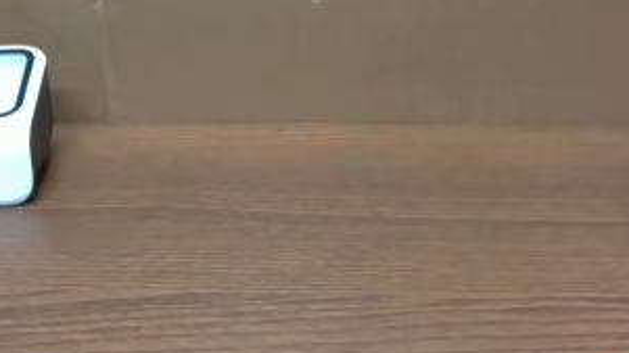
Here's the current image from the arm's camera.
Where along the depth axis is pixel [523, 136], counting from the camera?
That's 24.5 in.
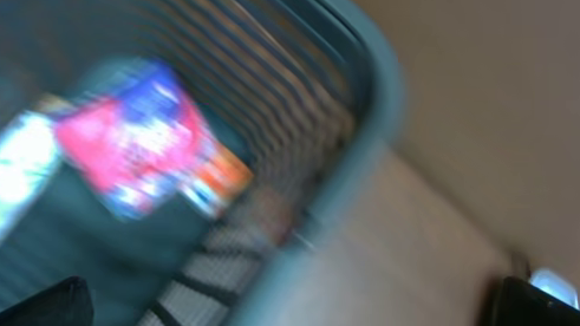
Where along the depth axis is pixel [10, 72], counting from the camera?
That's 13.7 in.
